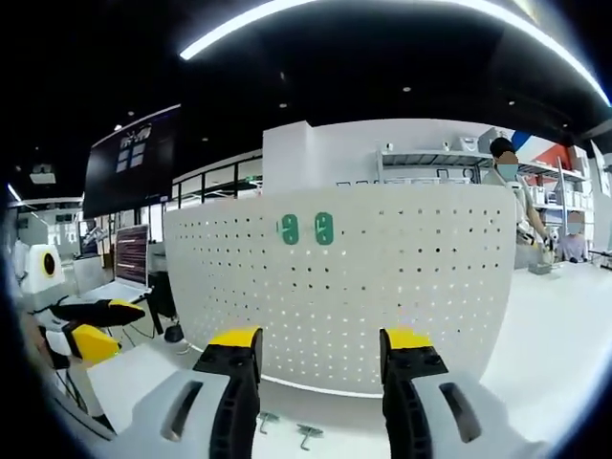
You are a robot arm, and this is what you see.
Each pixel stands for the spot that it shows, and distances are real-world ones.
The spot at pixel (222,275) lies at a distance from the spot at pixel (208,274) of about 0.04 meters.
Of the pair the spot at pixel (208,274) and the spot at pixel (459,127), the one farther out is the spot at pixel (459,127).
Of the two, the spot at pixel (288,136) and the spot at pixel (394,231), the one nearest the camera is the spot at pixel (394,231).
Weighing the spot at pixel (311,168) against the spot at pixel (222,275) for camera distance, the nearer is the spot at pixel (222,275).
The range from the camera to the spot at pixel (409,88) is 1.82 meters.
